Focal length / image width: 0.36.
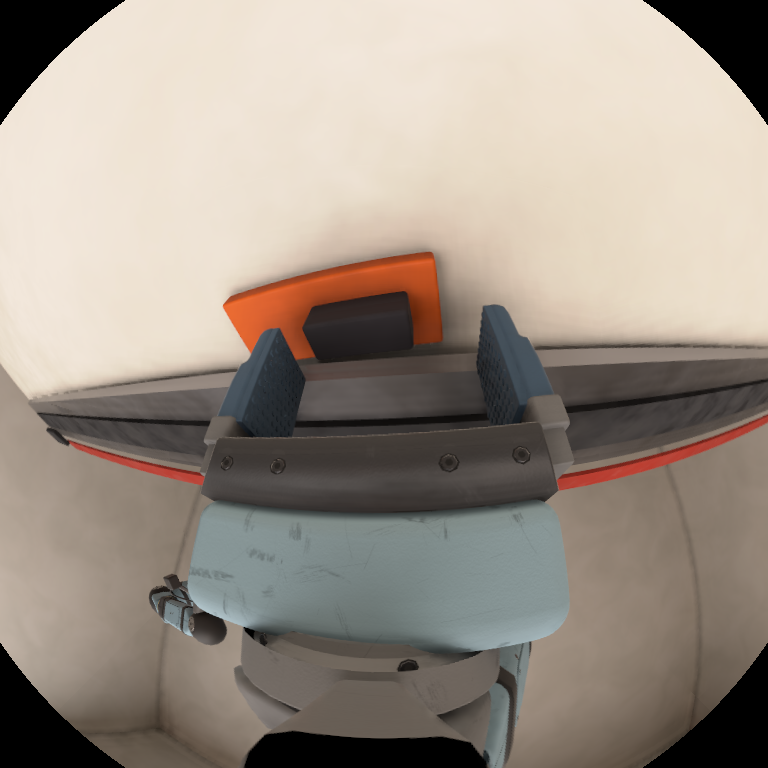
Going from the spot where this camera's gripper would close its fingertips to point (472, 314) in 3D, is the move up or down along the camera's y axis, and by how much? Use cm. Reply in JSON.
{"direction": "up", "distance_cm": 2.1}

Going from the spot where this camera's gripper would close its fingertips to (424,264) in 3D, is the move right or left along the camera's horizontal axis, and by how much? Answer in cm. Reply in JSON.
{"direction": "right", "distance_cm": 1.9}

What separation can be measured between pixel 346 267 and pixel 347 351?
0.04 metres

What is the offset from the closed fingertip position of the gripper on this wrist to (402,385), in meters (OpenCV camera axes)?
(0.011, 0.019, 0.035)

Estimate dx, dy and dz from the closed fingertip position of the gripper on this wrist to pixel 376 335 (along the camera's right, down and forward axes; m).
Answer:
(-0.003, -0.004, -0.005)

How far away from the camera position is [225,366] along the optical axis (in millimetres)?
192

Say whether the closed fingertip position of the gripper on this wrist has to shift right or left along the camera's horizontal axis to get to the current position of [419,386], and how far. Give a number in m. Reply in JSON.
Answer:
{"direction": "right", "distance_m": 0.022}

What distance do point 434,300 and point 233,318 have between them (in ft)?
0.37

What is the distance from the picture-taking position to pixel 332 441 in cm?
7.0

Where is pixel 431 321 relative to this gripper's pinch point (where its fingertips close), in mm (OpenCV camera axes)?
(25, -14, 10)

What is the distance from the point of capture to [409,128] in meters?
0.08

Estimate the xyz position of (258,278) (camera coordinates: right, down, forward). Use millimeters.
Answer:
(-70, -59, 138)

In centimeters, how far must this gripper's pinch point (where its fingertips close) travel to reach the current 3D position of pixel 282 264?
7.0

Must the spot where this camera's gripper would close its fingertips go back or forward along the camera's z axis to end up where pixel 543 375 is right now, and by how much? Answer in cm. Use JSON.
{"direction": "back", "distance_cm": 4.9}

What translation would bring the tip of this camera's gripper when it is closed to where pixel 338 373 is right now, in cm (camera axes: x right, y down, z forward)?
(-2.7, 1.2, 3.7)

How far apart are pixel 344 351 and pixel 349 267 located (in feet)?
0.14

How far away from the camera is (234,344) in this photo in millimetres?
175

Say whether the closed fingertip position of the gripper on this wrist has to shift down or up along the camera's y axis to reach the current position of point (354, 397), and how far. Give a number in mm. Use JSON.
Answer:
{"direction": "down", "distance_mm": 27}

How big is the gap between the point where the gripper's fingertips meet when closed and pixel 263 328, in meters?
0.07

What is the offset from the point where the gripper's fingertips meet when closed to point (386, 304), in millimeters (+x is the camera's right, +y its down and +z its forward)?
(2, -17, -9)
